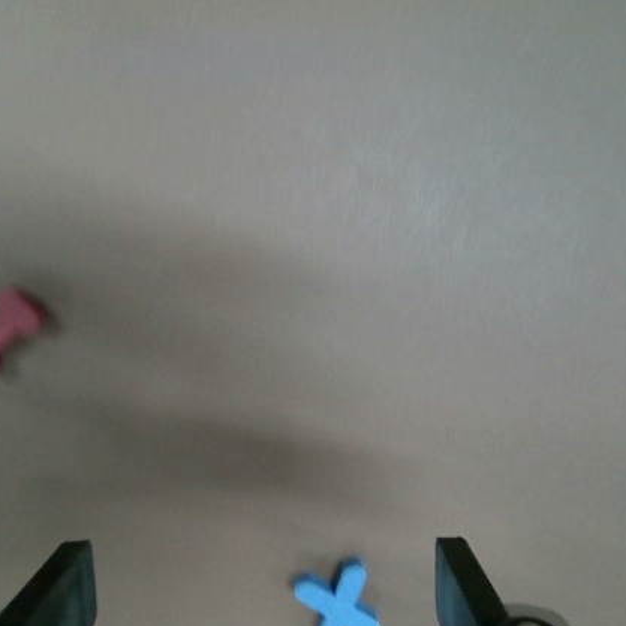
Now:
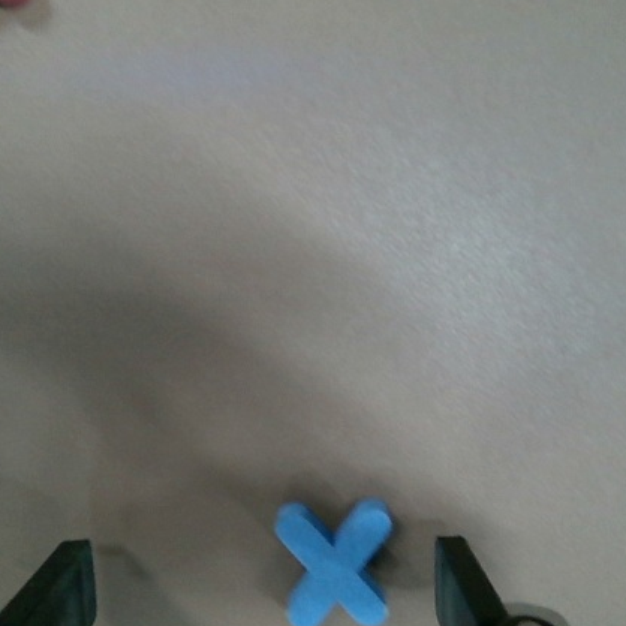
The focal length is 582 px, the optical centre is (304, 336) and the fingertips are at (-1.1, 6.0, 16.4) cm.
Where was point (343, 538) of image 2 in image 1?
[337, 588]
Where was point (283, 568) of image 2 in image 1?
[306, 613]
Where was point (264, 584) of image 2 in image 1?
out of view
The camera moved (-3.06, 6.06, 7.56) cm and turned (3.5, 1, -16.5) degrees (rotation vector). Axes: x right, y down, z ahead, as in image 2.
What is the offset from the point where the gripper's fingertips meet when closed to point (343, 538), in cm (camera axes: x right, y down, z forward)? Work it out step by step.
In image 1: (337, 588)
Lens distortion: small
Without the rotation = (337, 588) rotated by (-3.5, -1, 16.5) degrees = (248, 629)
Disparity in x = 248 - 343 = -95 px
Pixels from centre = 248 - 304 = -56 px
Depth = (focal length * move right - pixels from centre * move ahead) / disparity = (582 * (-3.06) - (-56) * 7.56) / (-95) = (-1780.92 - (-423.36)) / (-95) = -1357.56 / (-95) = 14.3 cm
Right of the camera = (x - centre x) * depth / focal length = (343 - 304) * 14.3 / 582 = 1.0 cm
Down from the camera = (y - centre y) * depth / focal length = (538 - 336) * 14.3 / 582 = 5.0 cm
Offset = (right, down, depth) - fingertips = (1.0, 5.0, 14.3) - (-1.1, 6.0, 16.4) = (2.1, -1.0, -2.1) cm
If I closed now, would that point be between the fingertips? maybe
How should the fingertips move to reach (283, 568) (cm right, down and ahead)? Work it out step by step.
In image 1: (306, 613)
Lens distortion: small
Without the rotation = (306, 613) rotated by (-3.5, -1, 16.5) degrees = (209, 645)
Disparity in y = 645 - 568 = 77 px
Pixels from centre = 645 - 336 = 309 px
Depth = (focal length * move down - pixels from centre * move ahead) / disparity = (582 * 6.06 - 309 * 7.56) / 77 = (3526.92 - 2336.04) / 77 = 1190.88 / 77 = 15.5 cm
Right of the camera = (x - centre x) * depth / focal length = (283 - 304) * 15.5 / 582 = -0.6 cm
Down from the camera = (y - centre y) * depth / focal length = (568 - 336) * 15.5 / 582 = 6.2 cm
Offset = (right, down, depth) - fingertips = (-0.6, 6.2, 15.5) - (-1.1, 6.0, 16.4) = (0.5, 0.2, -0.9) cm
If I closed now, would that point be between the fingertips? yes
